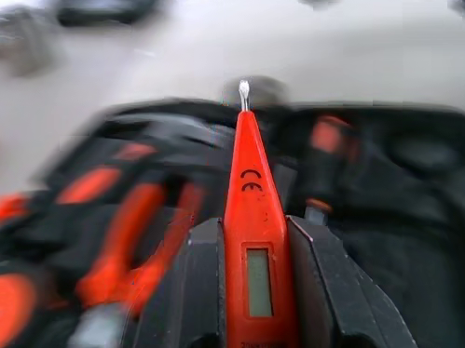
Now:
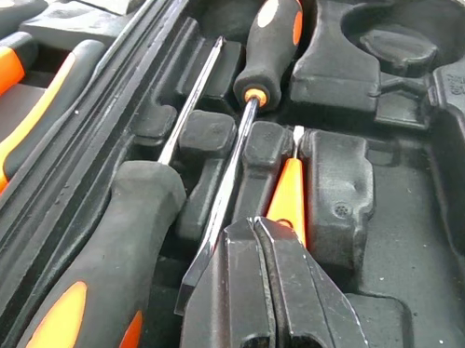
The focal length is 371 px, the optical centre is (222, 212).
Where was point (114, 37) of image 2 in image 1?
[219, 168]
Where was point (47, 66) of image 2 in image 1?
[176, 189]
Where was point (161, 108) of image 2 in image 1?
hidden
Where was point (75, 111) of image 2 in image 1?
hidden
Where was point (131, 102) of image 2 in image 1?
hidden
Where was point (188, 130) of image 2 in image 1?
hidden
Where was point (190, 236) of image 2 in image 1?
hidden
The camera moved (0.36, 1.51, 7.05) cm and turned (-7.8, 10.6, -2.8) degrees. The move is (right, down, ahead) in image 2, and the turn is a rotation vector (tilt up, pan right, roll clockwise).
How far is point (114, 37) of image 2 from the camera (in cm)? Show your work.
Match in image 1: (219, 168)
Lens distortion: small
Corrected for the turn = (219, 168) rotated by (7.8, -10.6, 2.8) degrees = (152, 112)
Parallax in y = 112 − 37 = 75 px
Pixels from centre = 112 − 212 = -100 px
Depth = (focal length × move down − pixels from centre × move ahead) ÷ parallax = (371 × 1.51 − (-100) × 7.05) ÷ 75 = (560.21 − (-705)) ÷ 75 = 1265.21 ÷ 75 = 16.9 cm
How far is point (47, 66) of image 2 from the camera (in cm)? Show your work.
Match in image 1: (176, 189)
Lens distortion: small
Corrected for the turn = (176, 189) rotated by (7.8, -10.6, 2.8) degrees = (105, 131)
Parallax in y = 131 − 66 = 65 px
Pixels from centre = 131 − 212 = -81 px
Depth = (focal length × move down − pixels from centre × move ahead) ÷ parallax = (371 × 1.51 − (-81) × 7.05) ÷ 65 = (560.21 − (-571.05)) ÷ 65 = 1131.26 ÷ 65 = 17.4 cm
